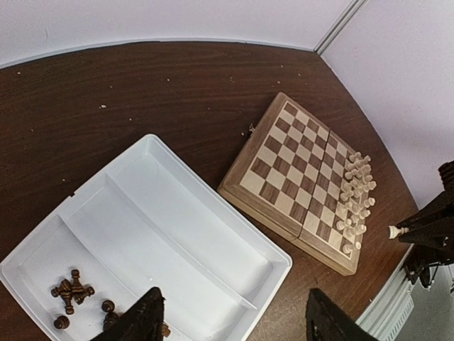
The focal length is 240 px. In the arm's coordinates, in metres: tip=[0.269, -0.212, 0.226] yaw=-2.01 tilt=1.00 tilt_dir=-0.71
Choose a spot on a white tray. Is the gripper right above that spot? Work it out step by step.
White tray: at (144, 226)
Spot straight below the gripper: (170, 299)
Offset right in the picture ≈ -0.043 m
Offset up in the picture ≈ 0.089 m
Picture right, in the arm's axes = (cos(yaw), sin(yaw)) = (cos(-2.01), sin(-2.01)) = (-0.425, -0.905)
Picture up, in the arm's axes = (-sin(yaw), cos(yaw)) = (0.905, -0.425)
Move = offset right * picture right + offset up * picture up = -0.043 * (-0.425, -0.905) + 0.089 * (0.905, -0.425) = (0.099, 0.001) m
Goal = tip + move = (0.269, -0.212) + (0.099, 0.001) = (0.368, -0.211) m
Length of the move = sqrt(0.099^2 + 0.001^2) = 0.099 m
Lined up (within 0.02 m)? 0.099 >= 0.02, so no
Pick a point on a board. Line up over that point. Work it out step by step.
Board: at (284, 179)
Spot straight below the gripper: (170, 299)
Offset right in the picture ≈ 0.164 m
Offset up in the picture ≈ 0.193 m
Picture right, in the arm's axes = (cos(yaw), sin(yaw)) = (cos(-2.01), sin(-2.01)) = (-0.425, -0.905)
Picture up, in the arm's axes = (-sin(yaw), cos(yaw)) = (0.905, -0.425)
Move = offset right * picture right + offset up * picture up = 0.164 * (-0.425, -0.905) + 0.193 * (0.905, -0.425) = (0.105, -0.230) m
Goal = tip + move = (0.269, -0.212) + (0.105, -0.230) = (0.374, -0.442) m
Length of the move = sqrt(0.105^2 + (-0.230)^2) = 0.253 m
Lined up to begin with (within 0.02 m)? 0.253 >= 0.02, so no
